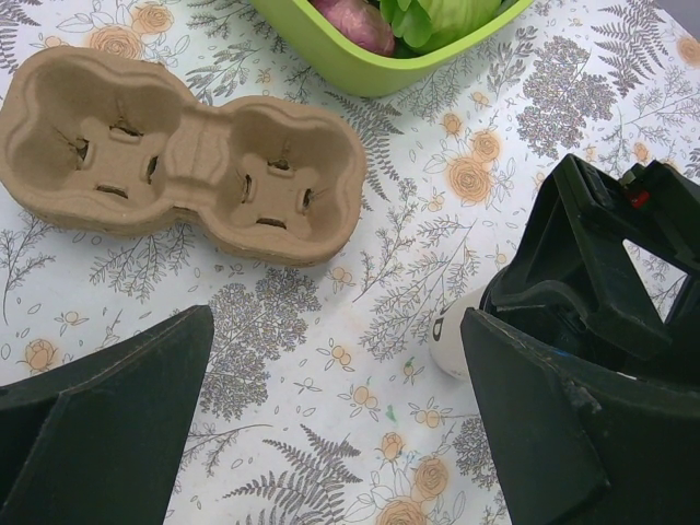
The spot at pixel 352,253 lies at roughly 0.348 meters from the camera.
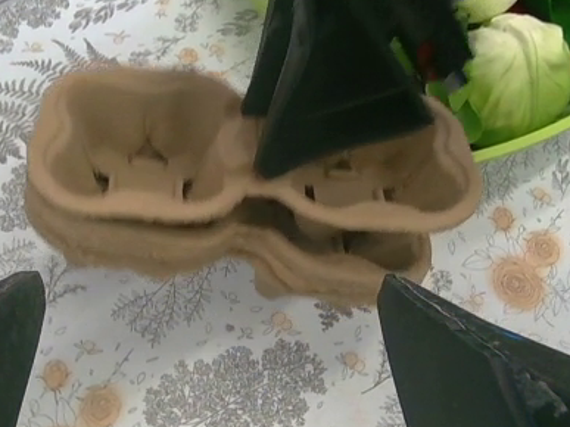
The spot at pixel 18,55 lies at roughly 0.490 meters from the camera.
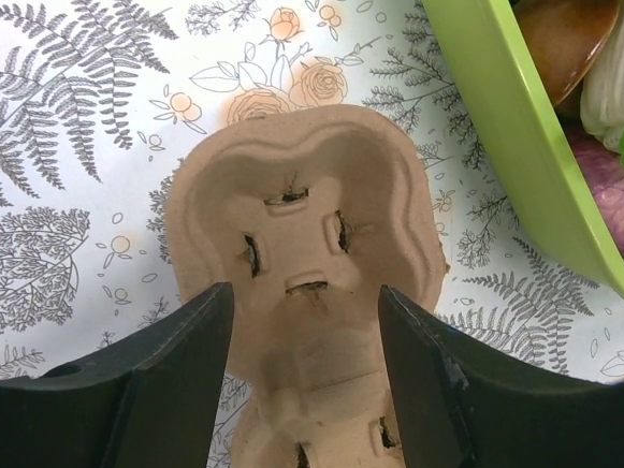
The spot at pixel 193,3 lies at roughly 0.227 meters from the camera.
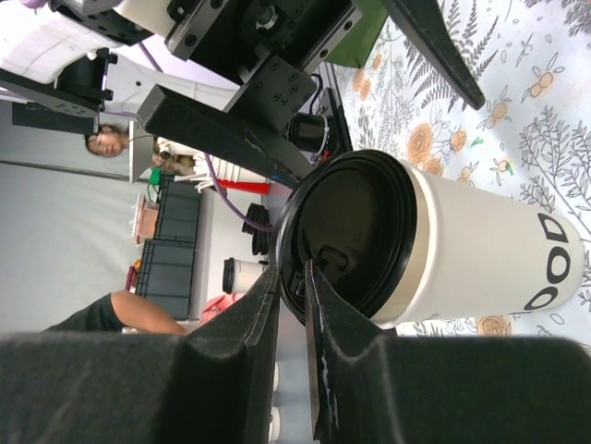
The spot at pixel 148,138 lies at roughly 1.223 meters from the camera.
